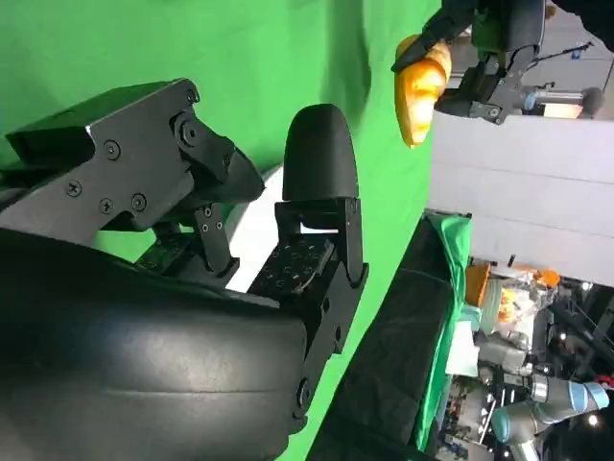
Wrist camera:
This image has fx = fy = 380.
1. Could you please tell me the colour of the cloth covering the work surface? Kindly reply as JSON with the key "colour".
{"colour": "green"}
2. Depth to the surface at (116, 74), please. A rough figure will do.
Approximately 17 centimetres.
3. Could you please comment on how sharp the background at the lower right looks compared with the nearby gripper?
The background at the lower right looks softer and less detailed than the nearby gripper.
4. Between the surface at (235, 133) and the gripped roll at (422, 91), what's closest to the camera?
The surface at (235, 133).
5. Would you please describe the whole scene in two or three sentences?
A dark gripper fills much of the near view, above a table surface with a white object partly hidden behind the gripper. At the top right, another dark gripper holds a bread-like item. The right side shows a pale wall or panel and a cluttered background with machinery and assorted items.
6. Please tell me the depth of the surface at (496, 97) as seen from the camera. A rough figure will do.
Approximately 36 centimetres.
